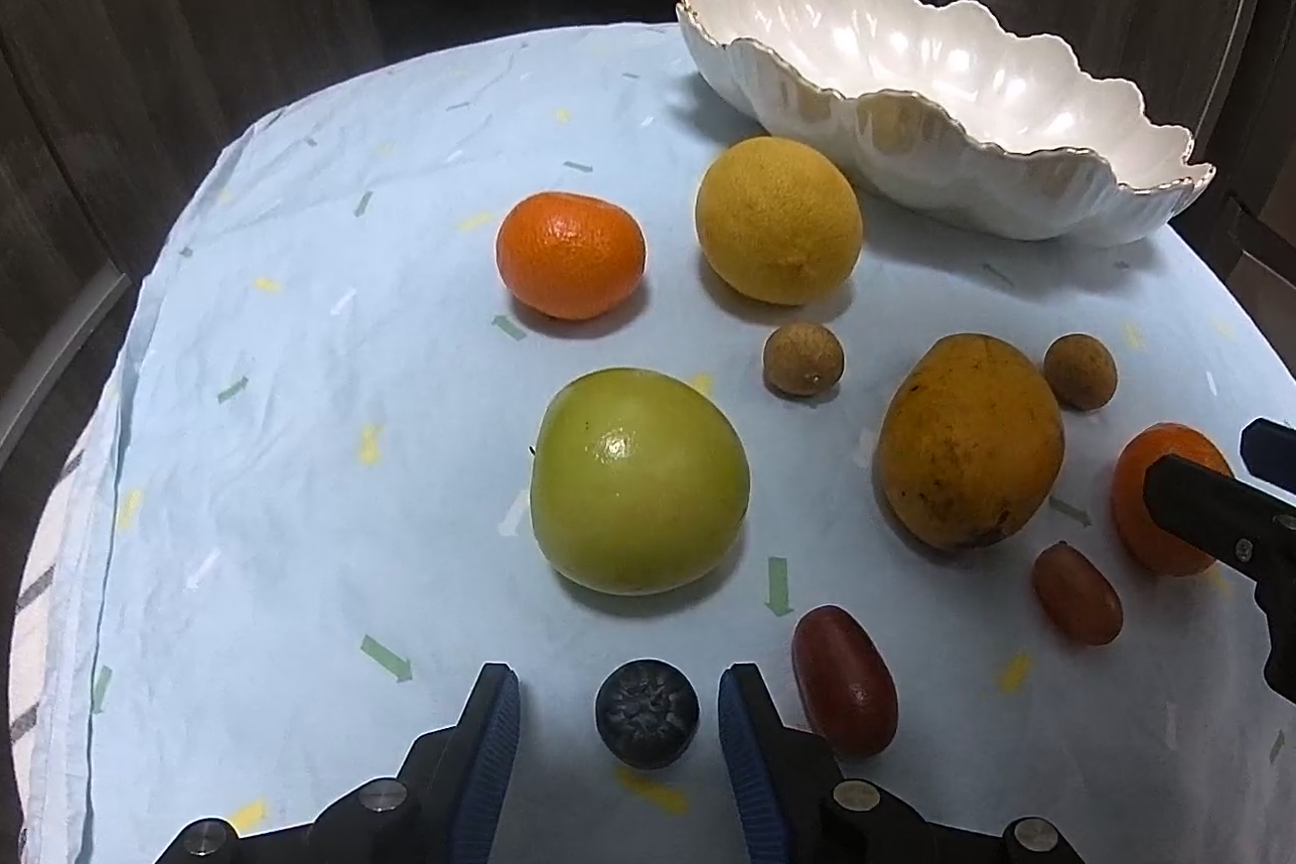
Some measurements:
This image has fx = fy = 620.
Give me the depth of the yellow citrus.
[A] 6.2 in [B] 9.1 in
A
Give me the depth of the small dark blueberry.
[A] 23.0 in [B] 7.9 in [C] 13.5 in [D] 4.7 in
D
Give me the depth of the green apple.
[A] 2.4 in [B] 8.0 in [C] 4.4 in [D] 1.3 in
C
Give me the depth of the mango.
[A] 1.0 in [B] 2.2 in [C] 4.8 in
C
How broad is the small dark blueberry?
0.8 in.
